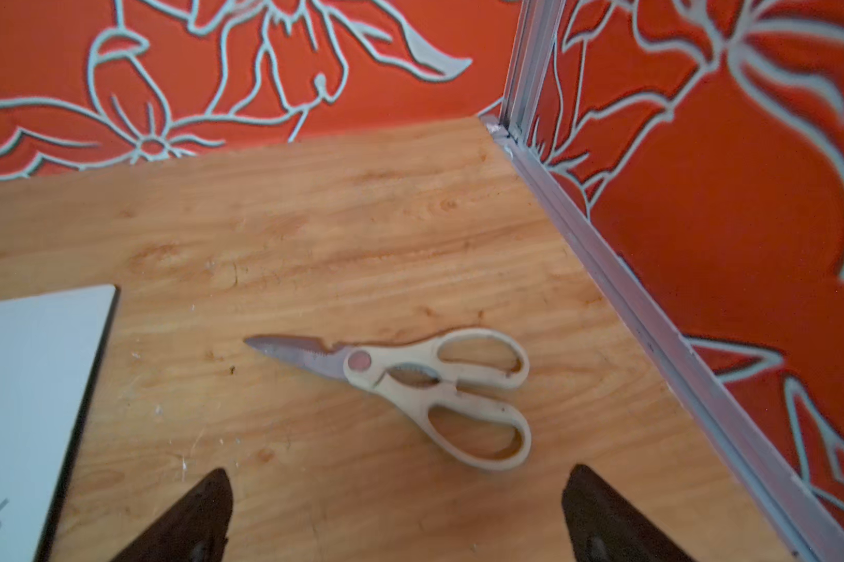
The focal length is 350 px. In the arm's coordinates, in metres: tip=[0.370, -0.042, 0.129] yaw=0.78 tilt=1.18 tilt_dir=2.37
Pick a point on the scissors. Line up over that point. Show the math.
Scissors: at (354, 363)
Where the gripper would land: (405, 544)
Error right in the picture ~ -0.032 m
Error up in the picture ~ 0.092 m
Picture right, in the arm's axes = (cos(yaw), sin(yaw)) = (cos(0.78), sin(0.78)) = (0.711, 0.703)
Picture up, in the arm's axes = (-sin(yaw), cos(yaw)) = (-0.703, 0.711)
Move = error right * picture right + error up * picture up = -0.032 * (0.711, 0.703) + 0.092 * (-0.703, 0.711) = (-0.087, 0.043) m
Target = tip + move = (0.370, -0.042) + (-0.087, 0.043) = (0.283, 0.001) m
Length of the move = sqrt((-0.087)**2 + 0.043**2) = 0.097 m
Lined up to begin with (within 0.02 m)? 0.097 >= 0.02, so no
